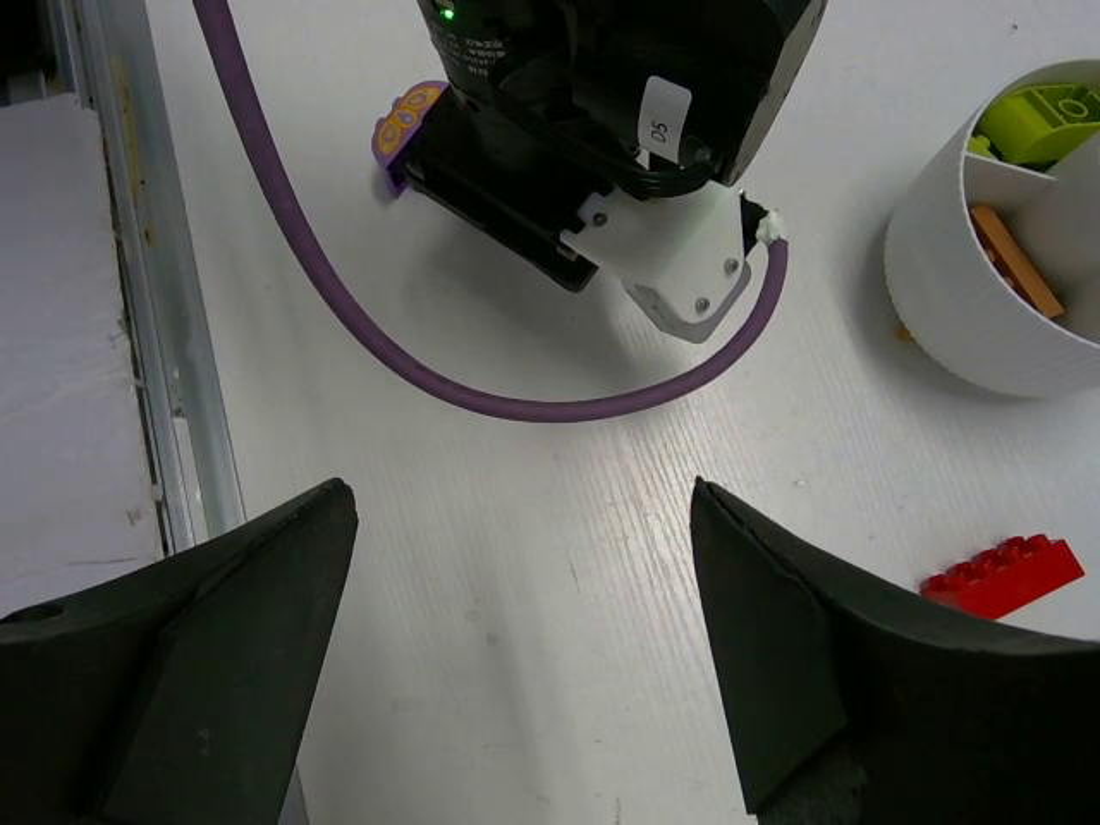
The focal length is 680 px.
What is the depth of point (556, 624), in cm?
33.9
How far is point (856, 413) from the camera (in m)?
0.37
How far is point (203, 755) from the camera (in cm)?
8.5
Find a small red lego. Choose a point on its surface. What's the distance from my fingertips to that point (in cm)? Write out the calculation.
Where the fingertips would meet: pixel (521, 497), depth ≈ 14.9 cm
Small red lego: pixel (1014, 574), depth ≈ 32.0 cm
Ahead = object depth - fingertip depth = 32.0 - 14.9 = 17.1 cm
Right of the fingertips ≈ 23.0 cm
Down from the fingertips ≈ 5.7 cm
Distance = sqrt(ahead^2 + right^2 + down^2) = sqrt(17.1^2 + 23.0^2 + 5.7^2) = 29.2 cm
